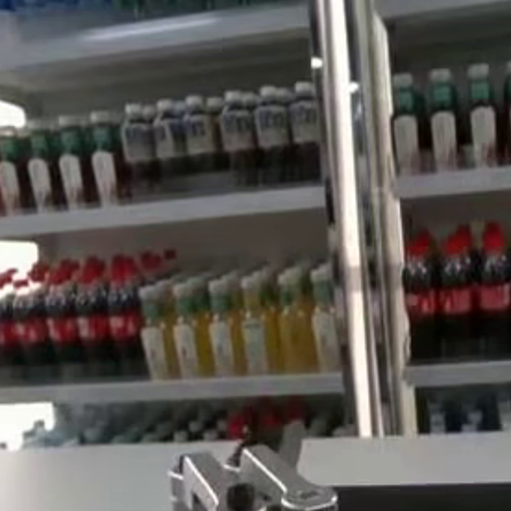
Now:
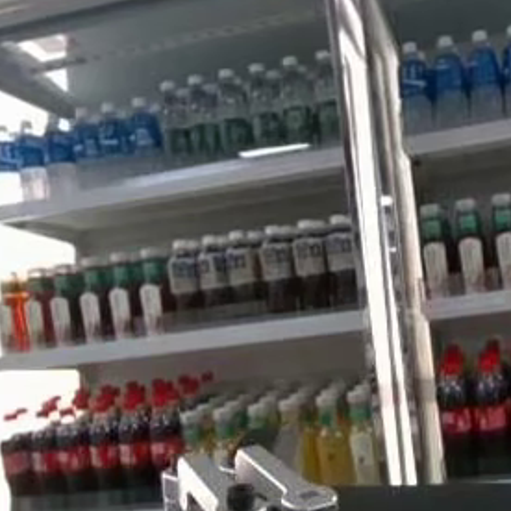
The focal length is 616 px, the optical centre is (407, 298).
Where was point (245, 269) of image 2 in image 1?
[204, 138]
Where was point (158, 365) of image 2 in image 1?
[115, 237]
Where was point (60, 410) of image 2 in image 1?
[14, 282]
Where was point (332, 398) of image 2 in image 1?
[295, 277]
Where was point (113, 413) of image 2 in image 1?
[70, 287]
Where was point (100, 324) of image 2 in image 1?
[51, 193]
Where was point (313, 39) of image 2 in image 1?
out of view
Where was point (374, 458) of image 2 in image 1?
[337, 339]
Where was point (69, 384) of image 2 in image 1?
[25, 256]
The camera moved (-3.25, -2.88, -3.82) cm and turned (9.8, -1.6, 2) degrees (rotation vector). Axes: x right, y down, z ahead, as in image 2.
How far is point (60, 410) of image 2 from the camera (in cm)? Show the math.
Match in image 1: (14, 282)
Lens distortion: small
Without the rotation = (14, 282) rotated by (-9.8, 1.6, -2) degrees = (35, 401)
Parallax in x = 35 − 60 = -25 px
Pixels from centre = 35 − 407 = -372 px
Depth = (focal length × move right − pixels from centre × move ahead) / parallax = (616 × (-3.25) − (-372) × (-3.82)) / (-25) = (-2002 − 1421.04) / (-25) = -3423.04 / (-25) = 136.9 cm
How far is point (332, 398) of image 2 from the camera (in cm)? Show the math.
Match in image 1: (295, 277)
Lens distortion: small
Without the rotation = (295, 277) rotated by (-9.8, 1.6, -2) degrees = (313, 386)
Parallax in x = 313 − 332 = -19 px
Pixels from centre = 313 − 407 = -94 px
Depth = (focal length × move right − pixels from centre × move ahead) / parallax = (616 × (-3.25) − (-94) × (-3.82)) / (-19) = (-2002 − 359.08) / (-19) = -2361.08 / (-19) = 124.3 cm
